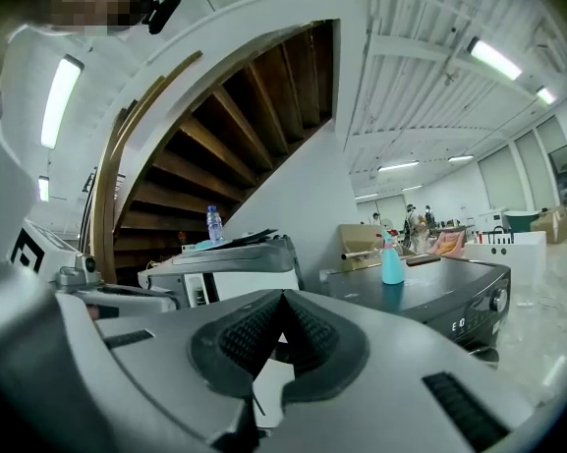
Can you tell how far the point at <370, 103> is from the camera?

Looks like 146.0 centimetres.

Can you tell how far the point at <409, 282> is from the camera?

Looks like 41.9 centimetres.

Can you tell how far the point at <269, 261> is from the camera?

Looks like 52.5 centimetres.

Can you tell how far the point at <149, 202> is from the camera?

Looks like 83.6 centimetres.

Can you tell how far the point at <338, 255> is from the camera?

Looks like 168.5 centimetres.

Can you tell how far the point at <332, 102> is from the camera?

Looks like 140.0 centimetres.

